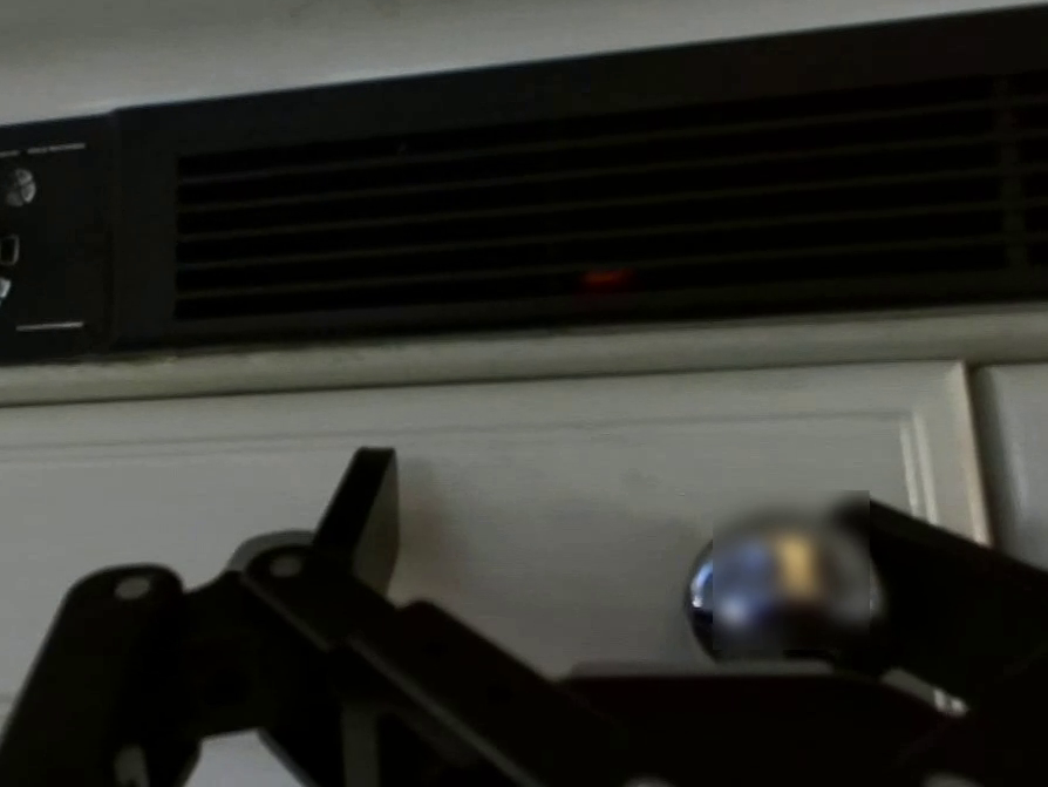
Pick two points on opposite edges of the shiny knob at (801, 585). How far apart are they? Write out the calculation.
Actual size ≈ 3.1 cm
Endpoints: (688, 581), (884, 589)
Size in pixels = √((884 - 688)² + (589 - 581)²) = 196 px
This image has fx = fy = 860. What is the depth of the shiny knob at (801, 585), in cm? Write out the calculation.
Distance from the camera = focal length × actual size / size in pixels = 860 × 3.1 / 196 = 13.6 cm
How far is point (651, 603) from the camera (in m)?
0.151
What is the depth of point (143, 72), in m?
0.178
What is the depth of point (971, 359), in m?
0.155
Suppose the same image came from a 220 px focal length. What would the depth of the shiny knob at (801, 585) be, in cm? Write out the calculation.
Distance from the camera = focal length × actual size / size in pixels = 220 × 3.1 / 196 = 3.5 cm
